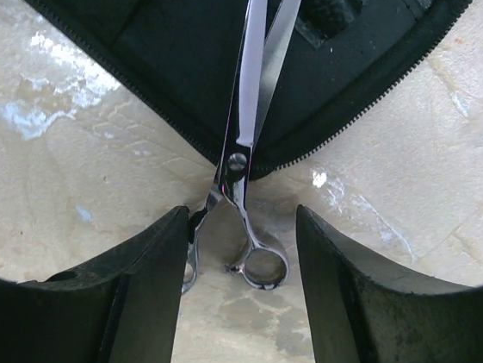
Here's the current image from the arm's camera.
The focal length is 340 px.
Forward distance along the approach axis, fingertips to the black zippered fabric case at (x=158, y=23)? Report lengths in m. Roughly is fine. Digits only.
0.03
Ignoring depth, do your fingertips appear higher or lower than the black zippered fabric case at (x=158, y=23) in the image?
lower
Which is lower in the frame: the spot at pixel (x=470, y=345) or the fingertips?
the spot at pixel (x=470, y=345)
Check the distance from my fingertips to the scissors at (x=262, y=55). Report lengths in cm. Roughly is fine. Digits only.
7
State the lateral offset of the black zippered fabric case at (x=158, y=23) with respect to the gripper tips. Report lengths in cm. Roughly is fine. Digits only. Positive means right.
-3
